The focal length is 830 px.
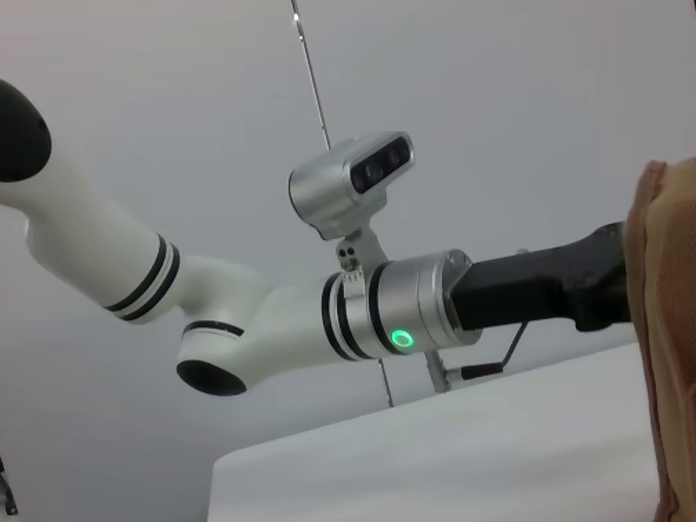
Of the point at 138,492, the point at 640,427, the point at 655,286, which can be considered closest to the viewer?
the point at 655,286

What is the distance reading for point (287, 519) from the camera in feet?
2.065

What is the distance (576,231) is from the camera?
0.891 m

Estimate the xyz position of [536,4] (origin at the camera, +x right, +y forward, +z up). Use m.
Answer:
(0.195, 0.884, 0.265)

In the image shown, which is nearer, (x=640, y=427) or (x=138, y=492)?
(x=640, y=427)

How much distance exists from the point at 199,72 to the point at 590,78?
1.332ft

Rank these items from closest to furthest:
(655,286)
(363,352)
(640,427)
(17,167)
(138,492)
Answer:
(655,286) < (17,167) < (363,352) < (640,427) < (138,492)

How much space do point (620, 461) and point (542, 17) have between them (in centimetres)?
49.0

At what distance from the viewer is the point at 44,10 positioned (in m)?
0.814

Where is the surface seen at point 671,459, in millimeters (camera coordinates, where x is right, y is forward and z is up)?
(127, 330, -78)

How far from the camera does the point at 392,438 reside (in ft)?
2.508

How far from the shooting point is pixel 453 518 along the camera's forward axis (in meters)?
0.565

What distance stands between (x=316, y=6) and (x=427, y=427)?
1.414 ft

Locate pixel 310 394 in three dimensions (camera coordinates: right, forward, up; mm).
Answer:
(-40, 866, -139)

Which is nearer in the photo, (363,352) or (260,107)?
(363,352)

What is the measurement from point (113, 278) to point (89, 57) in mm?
362

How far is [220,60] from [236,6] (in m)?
0.055

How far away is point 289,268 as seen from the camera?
0.861 m

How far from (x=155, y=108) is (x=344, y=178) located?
39.5 cm

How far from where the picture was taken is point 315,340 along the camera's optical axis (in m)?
0.570

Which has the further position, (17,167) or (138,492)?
(138,492)

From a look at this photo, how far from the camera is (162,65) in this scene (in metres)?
0.833

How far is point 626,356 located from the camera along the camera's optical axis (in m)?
0.842
